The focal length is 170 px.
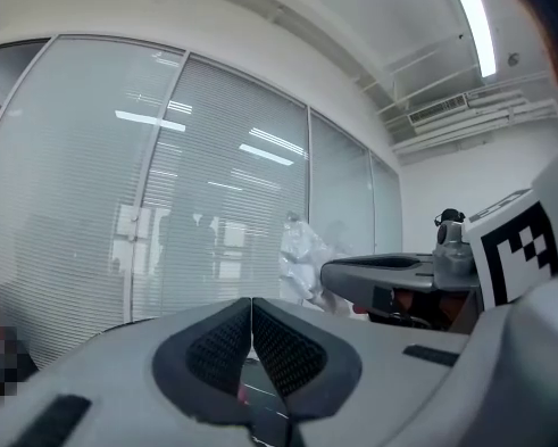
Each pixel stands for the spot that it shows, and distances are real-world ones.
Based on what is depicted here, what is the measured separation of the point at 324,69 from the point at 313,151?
1.372 meters

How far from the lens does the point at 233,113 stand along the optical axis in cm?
95.8

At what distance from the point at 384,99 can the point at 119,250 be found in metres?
3.774

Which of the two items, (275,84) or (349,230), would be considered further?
(349,230)

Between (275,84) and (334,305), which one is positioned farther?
(275,84)

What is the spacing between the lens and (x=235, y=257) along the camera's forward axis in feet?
3.034

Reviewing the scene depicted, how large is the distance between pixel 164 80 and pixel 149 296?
1.233 metres

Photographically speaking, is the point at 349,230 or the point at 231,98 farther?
the point at 349,230

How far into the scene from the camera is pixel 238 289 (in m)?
0.921

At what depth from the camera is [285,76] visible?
126.7 cm

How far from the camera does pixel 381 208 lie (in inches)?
80.16

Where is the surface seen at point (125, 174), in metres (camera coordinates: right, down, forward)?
(-0.719, -0.230, 0.596)

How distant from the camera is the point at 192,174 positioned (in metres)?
0.802

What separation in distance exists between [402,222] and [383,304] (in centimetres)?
311.3

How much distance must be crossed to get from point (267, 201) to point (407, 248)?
2.591 m

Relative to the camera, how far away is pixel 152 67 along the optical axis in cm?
63.2

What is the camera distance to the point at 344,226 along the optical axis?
60.25 inches

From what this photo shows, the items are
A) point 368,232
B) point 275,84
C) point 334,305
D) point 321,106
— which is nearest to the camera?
point 334,305

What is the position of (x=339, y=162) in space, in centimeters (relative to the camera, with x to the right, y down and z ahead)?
(58.5, -57.6, 156.7)

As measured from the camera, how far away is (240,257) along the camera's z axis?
3.085ft

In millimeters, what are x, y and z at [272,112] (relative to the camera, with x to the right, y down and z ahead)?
(-29, -836, 1146)

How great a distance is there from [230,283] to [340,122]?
1.876 meters

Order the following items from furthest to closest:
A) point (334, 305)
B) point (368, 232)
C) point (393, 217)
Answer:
point (393, 217) → point (368, 232) → point (334, 305)
